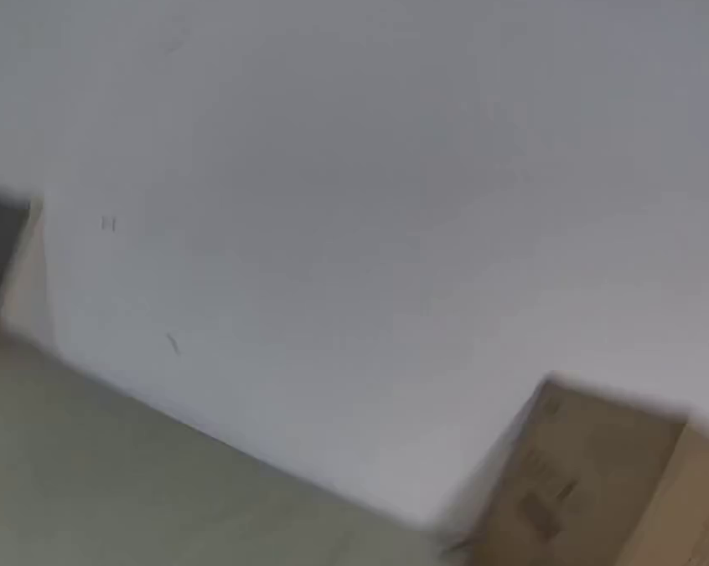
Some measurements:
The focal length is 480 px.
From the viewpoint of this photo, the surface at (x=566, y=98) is 1.23m away.
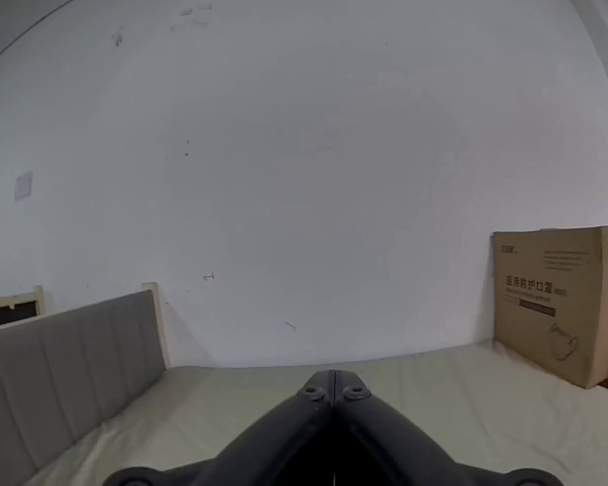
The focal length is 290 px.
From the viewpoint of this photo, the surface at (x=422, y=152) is 1.14m away.
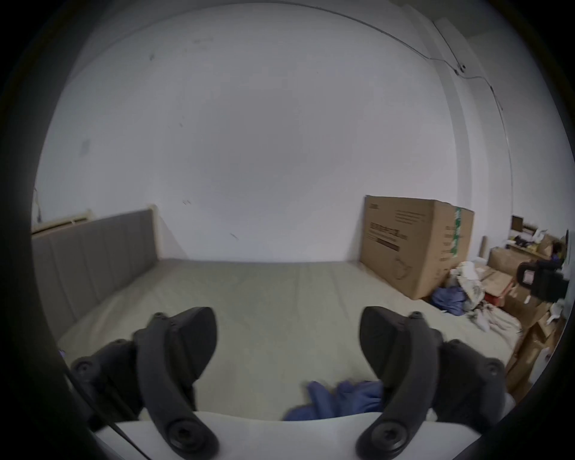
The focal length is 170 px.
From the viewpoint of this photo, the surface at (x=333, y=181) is 1.12m away.
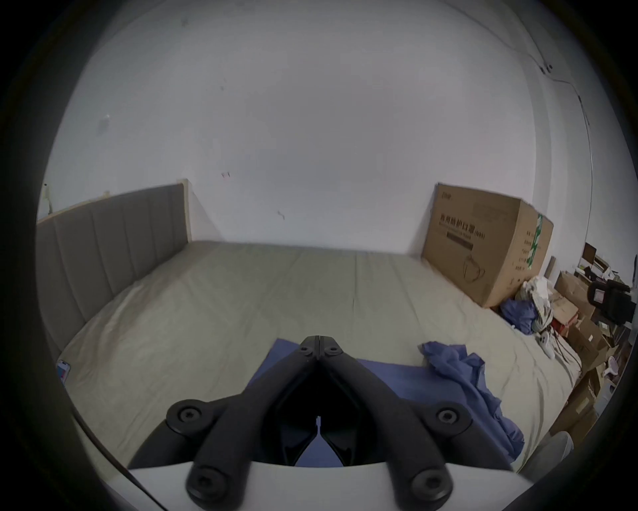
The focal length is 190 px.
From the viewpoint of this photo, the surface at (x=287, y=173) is 0.94m away.
